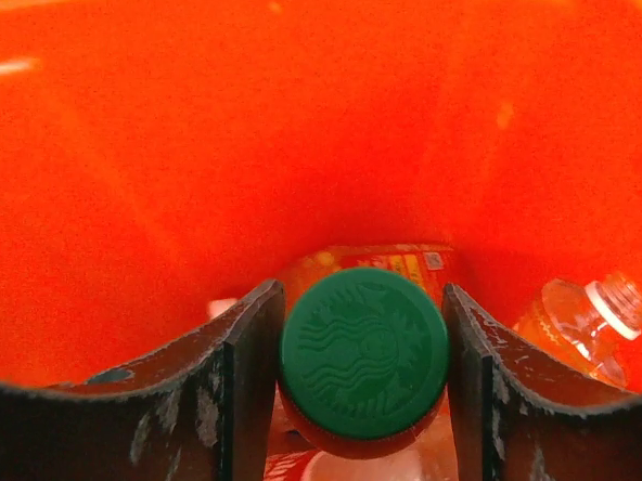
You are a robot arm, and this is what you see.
Width across the green cap at <362, 355>, please. Measure in m. No need to be exact.
0.04
Say which is more distant from the camera: the bottle at <602, 310> or the green cap at <362, 355>.
bottle
